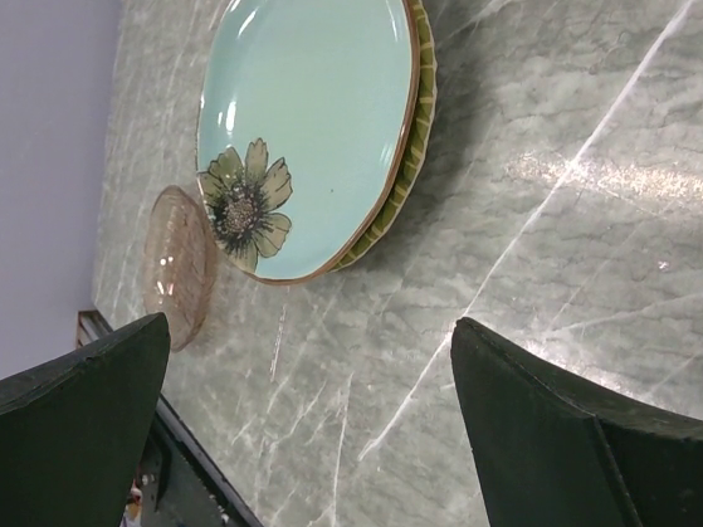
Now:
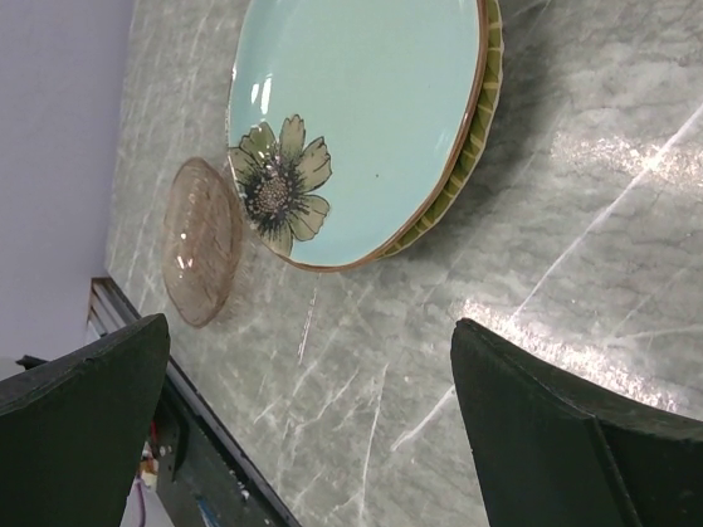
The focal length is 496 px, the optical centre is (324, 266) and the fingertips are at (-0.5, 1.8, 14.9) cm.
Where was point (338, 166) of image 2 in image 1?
[298, 184]
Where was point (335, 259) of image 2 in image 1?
[295, 272]
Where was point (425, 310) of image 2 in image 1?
[384, 318]
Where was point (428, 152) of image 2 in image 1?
[374, 166]
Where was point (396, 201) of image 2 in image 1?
[348, 213]
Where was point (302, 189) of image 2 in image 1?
[266, 208]
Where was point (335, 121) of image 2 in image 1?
[293, 142]
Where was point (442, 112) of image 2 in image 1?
[383, 128]
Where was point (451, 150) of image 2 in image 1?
[392, 160]
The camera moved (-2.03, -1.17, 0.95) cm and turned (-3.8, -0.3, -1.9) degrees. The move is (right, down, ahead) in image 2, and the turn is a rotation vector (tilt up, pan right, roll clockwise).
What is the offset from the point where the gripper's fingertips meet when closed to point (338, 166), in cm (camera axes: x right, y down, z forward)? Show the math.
Same point in image 1: (298, 184)
Lens distortion: small
Corrected for the turn = (298, 184) rotated by (3.8, 0.3, 1.9) degrees = (304, 149)
Disparity in x = 304 - 338 = -34 px
Pixels from centre = 304 - 324 = -20 px
Depth = (focal length * move right - pixels from centre * move ahead) / disparity = (496 * (-2.03) - (-20) * 0.95) / (-34) = (-1006.88 - (-19)) / (-34) = -987.88 / (-34) = 29.1 cm
Right of the camera = (x - centre x) * depth / focal length = (338 - 324) * 29.1 / 496 = 0.8 cm
Down from the camera = (y - centre y) * depth / focal length = (166 - 266) * 29.1 / 496 = -5.9 cm
Offset = (right, down, depth) - fingertips = (0.8, -5.9, 29.1) - (-0.5, 1.8, 14.9) = (1.3, -7.7, 14.2) cm
Between the fingers? no
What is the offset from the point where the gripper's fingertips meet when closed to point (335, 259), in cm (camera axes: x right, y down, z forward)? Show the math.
Same point in image 1: (295, 272)
Lens distortion: small
Corrected for the turn = (295, 272) rotated by (3.8, 0.3, 1.9) degrees = (298, 238)
Disparity in x = 298 - 335 = -37 px
Pixels from centre = 298 - 324 = -26 px
Depth = (focal length * move right - pixels from centre * move ahead) / disparity = (496 * (-2.03) - (-26) * 0.95) / (-37) = (-1006.88 - (-24.7)) / (-37) = -982.18 / (-37) = 26.5 cm
Right of the camera = (x - centre x) * depth / focal length = (335 - 324) * 26.5 / 496 = 0.6 cm
Down from the camera = (y - centre y) * depth / focal length = (259 - 266) * 26.5 / 496 = -0.4 cm
Offset = (right, down, depth) - fingertips = (0.6, -0.4, 26.5) - (-0.5, 1.8, 14.9) = (1.1, -2.2, 11.6) cm
Between the fingers? no
